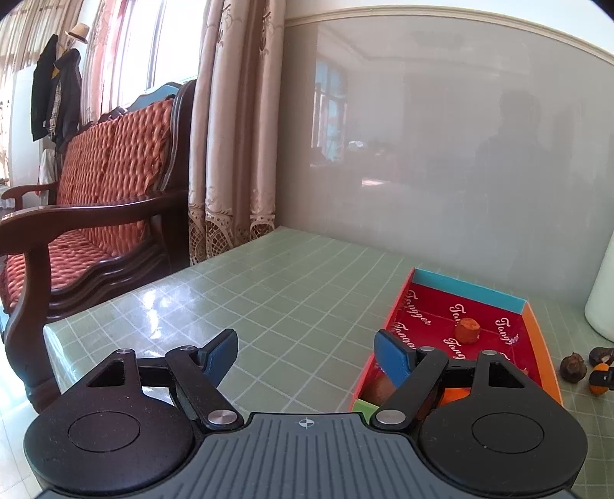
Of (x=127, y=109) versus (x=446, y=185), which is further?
(x=127, y=109)

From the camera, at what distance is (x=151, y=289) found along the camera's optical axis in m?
0.331

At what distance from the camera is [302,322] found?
31.0cm

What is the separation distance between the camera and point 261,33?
472mm

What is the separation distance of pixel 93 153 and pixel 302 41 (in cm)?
99.8

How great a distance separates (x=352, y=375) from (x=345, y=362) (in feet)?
0.055

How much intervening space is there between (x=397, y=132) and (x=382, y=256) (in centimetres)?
24.2

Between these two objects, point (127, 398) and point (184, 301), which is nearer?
point (127, 398)

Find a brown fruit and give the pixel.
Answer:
[380,390]

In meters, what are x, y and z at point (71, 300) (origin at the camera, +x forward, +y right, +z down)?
(0.469, -0.513, 0.075)

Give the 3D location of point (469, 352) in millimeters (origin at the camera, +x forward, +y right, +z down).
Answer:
(268, 179, 95)

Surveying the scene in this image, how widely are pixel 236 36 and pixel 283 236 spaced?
1.475ft

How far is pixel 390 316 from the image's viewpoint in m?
0.230

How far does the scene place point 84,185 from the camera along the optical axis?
954mm

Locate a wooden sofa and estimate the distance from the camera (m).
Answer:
(96, 192), 0.864 m

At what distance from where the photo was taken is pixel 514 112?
0.355 meters

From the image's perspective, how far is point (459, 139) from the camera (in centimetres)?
43.1

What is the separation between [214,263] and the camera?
1.398 ft

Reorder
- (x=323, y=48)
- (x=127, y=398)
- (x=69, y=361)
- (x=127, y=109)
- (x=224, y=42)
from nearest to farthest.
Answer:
(x=127, y=398), (x=69, y=361), (x=224, y=42), (x=323, y=48), (x=127, y=109)
